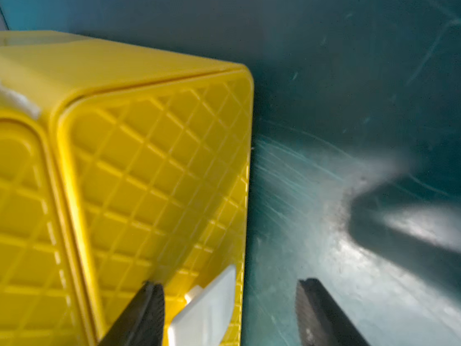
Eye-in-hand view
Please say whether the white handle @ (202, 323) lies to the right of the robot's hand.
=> No
